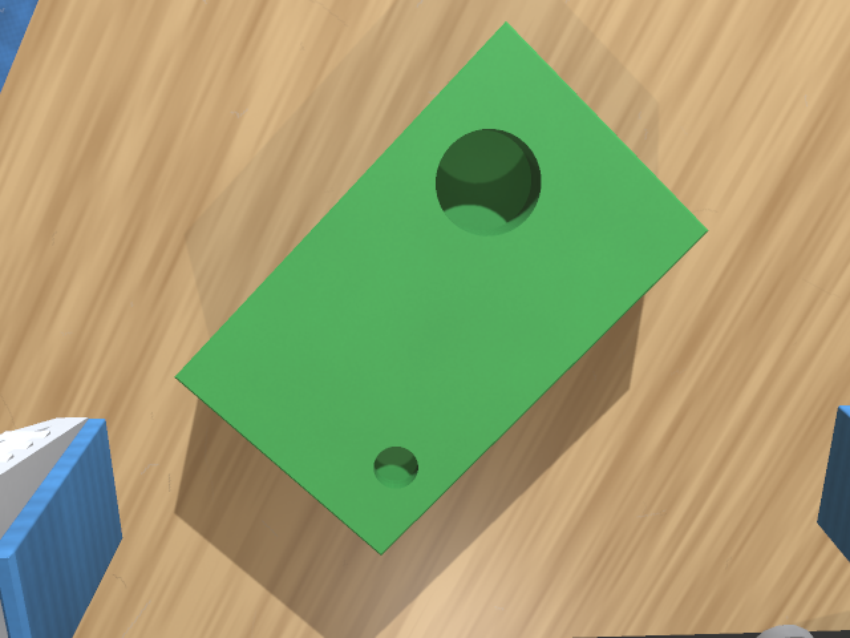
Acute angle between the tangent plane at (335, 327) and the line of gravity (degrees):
90 degrees
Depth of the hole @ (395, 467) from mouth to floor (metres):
0.005 m
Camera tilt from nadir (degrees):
12 degrees
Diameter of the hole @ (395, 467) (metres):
0.010 m
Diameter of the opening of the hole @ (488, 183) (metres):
0.022 m
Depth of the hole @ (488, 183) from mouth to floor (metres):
0.014 m
